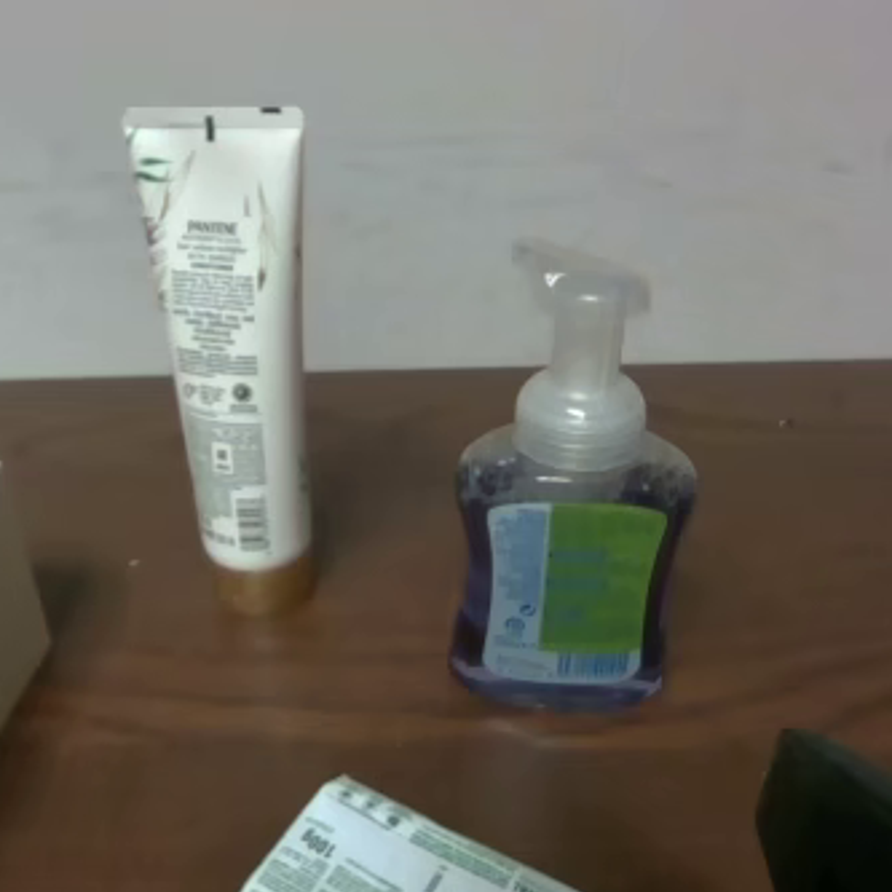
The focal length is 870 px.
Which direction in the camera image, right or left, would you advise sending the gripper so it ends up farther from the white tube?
right

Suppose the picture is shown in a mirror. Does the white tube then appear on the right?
yes

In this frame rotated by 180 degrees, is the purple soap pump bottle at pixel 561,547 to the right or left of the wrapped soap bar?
left

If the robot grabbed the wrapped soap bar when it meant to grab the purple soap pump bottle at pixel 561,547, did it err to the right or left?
left

